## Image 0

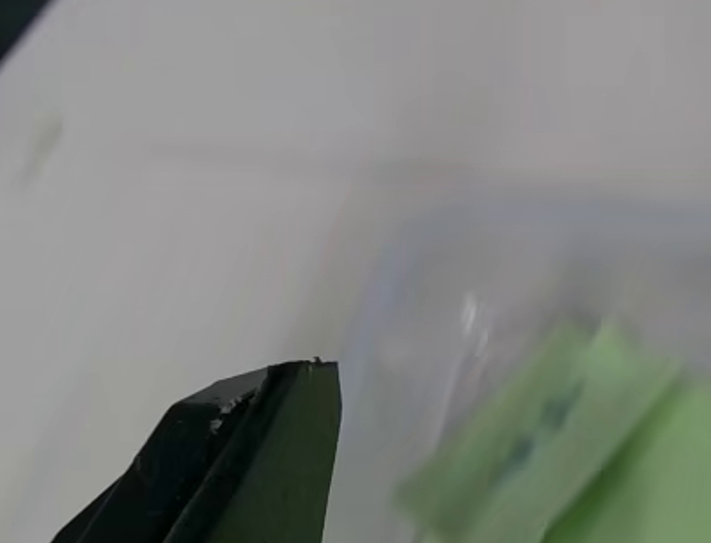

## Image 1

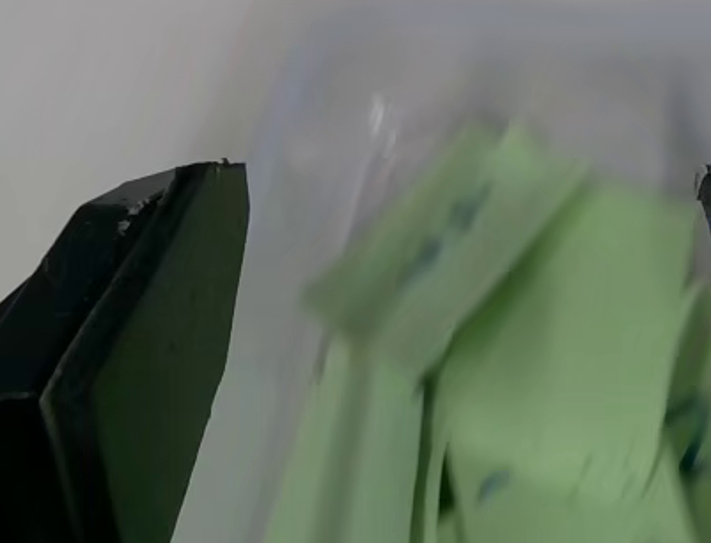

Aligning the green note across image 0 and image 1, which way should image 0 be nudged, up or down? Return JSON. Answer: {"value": "up"}
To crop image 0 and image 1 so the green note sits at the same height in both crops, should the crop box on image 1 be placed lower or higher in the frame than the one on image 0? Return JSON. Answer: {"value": "higher"}
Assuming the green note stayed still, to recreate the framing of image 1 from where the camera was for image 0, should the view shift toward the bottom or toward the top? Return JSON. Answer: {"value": "toward the bottom"}
